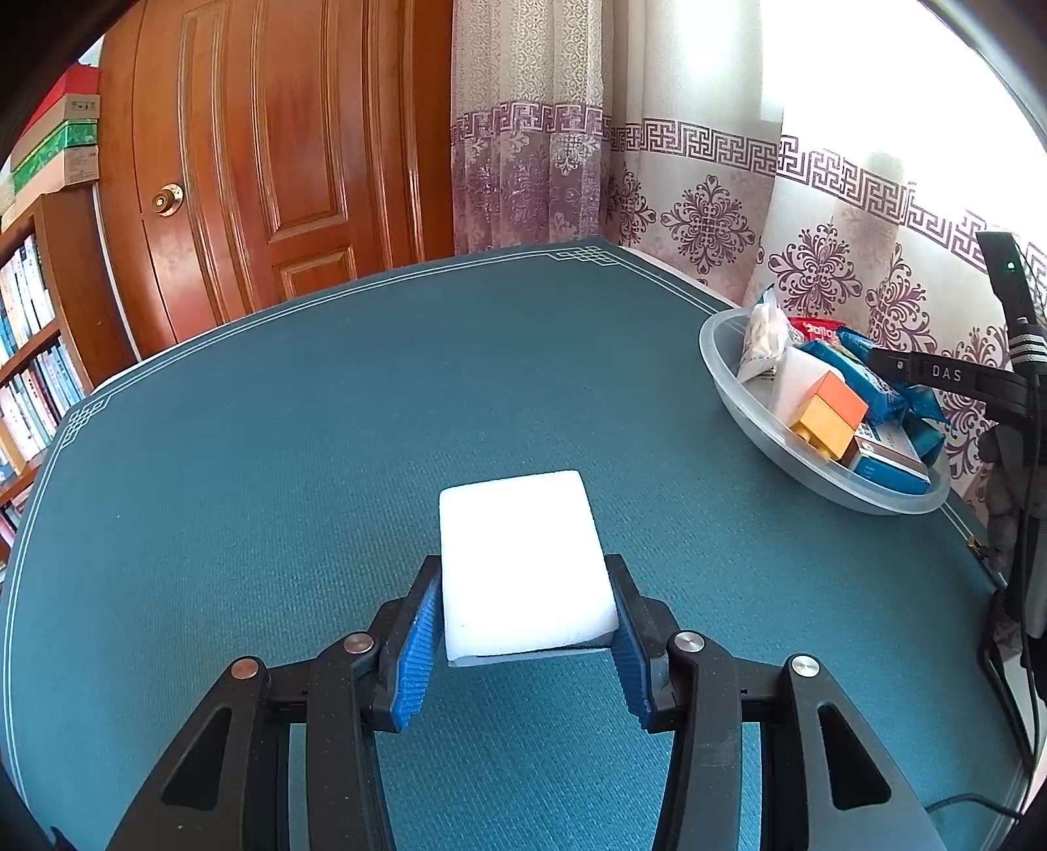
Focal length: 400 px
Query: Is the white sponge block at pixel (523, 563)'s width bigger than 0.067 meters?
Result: No
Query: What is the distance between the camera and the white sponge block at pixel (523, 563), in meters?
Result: Approx. 0.11 meters
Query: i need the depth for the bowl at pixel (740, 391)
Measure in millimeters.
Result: Approx. 205 millimeters
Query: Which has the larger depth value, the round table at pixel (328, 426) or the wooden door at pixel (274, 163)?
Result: The wooden door
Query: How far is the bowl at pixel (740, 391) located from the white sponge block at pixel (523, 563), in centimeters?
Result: Approx. 17 centimeters
